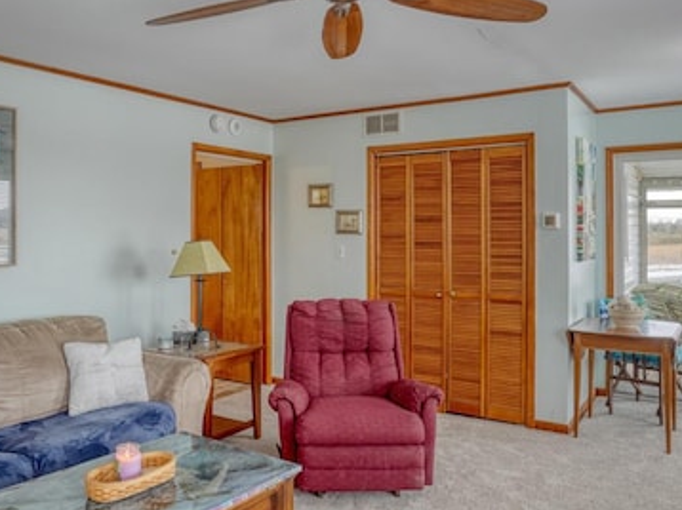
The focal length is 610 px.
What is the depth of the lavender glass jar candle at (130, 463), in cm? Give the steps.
Opposite edges: (127, 441), (127, 480)
Physical size ~ 14.1 cm
Size in the image = 480 - 441 = 39 px
Distance from the camera = focal length * physical size / size in the image = 610 * 14.1 / 39 = 220.5 cm
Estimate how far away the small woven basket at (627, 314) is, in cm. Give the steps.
Opposite edges: (608, 313), (645, 313)
Physical size ~ 25.2 cm
Size in the image = 645 - 608 = 37 px
Distance from the camera = focal length * physical size / size in the image = 610 * 25.2 / 37 = 415.5 cm
